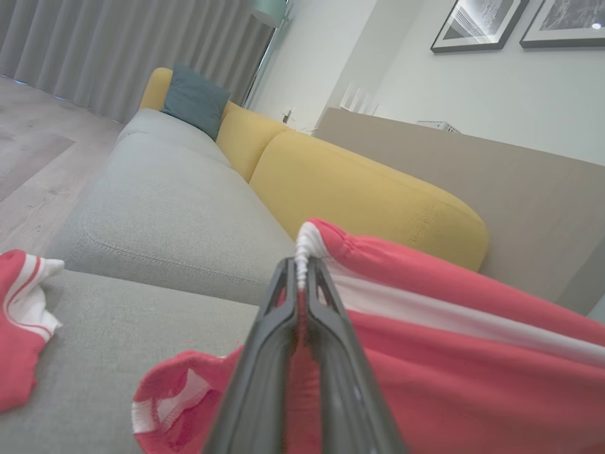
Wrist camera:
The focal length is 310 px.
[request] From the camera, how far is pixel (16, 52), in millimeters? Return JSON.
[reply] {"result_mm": 2669}
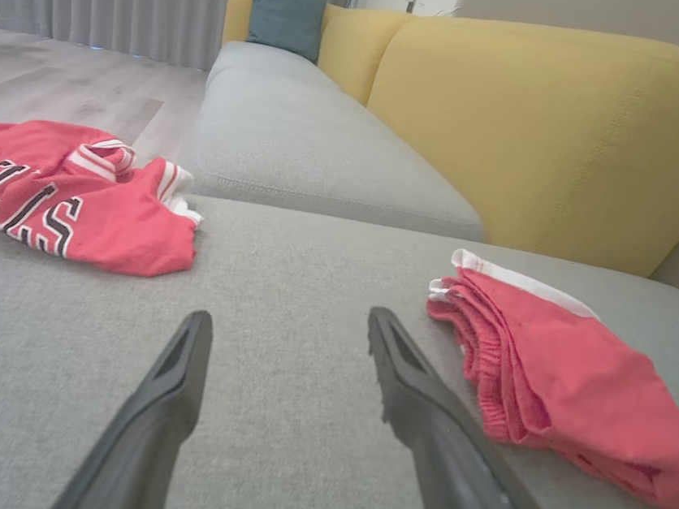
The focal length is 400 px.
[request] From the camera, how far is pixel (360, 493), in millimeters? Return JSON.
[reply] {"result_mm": 190}
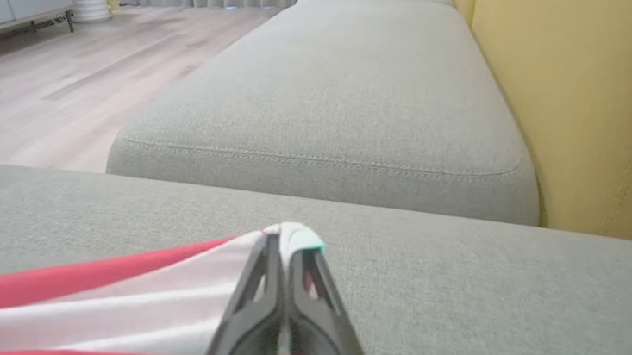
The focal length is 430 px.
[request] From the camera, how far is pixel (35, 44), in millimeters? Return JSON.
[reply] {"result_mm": 2594}
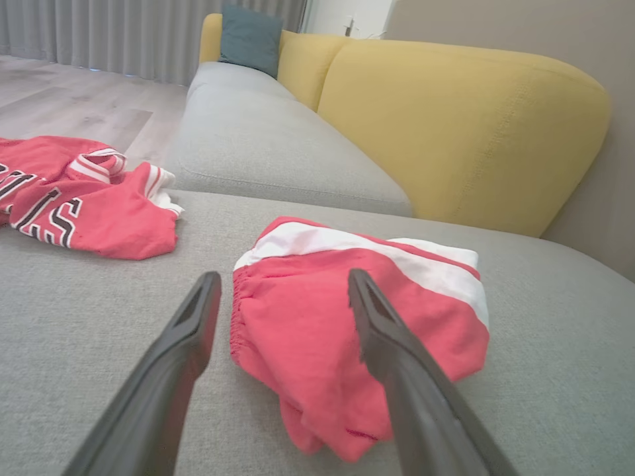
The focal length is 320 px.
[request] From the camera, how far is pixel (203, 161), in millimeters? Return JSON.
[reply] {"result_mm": 626}
